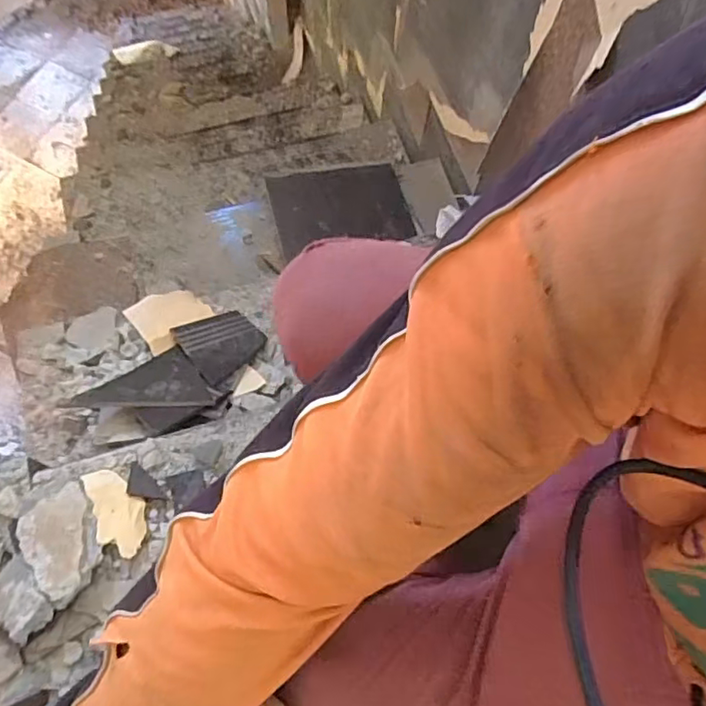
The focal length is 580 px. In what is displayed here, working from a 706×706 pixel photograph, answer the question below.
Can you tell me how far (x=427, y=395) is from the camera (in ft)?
0.691

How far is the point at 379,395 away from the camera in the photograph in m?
0.227

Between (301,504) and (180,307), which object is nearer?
(301,504)

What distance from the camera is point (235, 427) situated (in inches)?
30.82

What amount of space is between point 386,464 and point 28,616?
0.578 m

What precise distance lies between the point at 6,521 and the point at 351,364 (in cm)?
65.5

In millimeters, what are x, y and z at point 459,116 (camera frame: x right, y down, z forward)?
(213, -473, 1165)

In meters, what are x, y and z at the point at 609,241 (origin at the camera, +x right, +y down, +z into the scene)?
(0.071, -0.031, 0.161)

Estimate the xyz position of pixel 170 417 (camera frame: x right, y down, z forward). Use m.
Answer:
(-0.258, 0.091, 0.824)

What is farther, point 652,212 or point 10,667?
point 10,667

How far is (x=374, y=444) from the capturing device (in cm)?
22.6

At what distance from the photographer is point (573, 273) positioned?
0.547 ft

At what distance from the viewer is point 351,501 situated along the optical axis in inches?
9.16

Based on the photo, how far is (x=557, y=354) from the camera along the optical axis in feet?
0.582

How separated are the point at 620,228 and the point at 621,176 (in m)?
0.014

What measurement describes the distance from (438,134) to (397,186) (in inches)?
6.03

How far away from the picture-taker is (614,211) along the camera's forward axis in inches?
6.27

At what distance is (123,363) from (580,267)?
0.845 meters

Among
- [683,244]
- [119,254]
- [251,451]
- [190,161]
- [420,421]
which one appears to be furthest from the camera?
[190,161]

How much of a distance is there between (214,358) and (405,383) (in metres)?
0.727

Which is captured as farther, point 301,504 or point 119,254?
point 119,254

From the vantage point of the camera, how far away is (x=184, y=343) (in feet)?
3.000

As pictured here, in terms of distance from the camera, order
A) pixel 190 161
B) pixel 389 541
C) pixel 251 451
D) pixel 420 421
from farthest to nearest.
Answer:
pixel 190 161
pixel 251 451
pixel 389 541
pixel 420 421
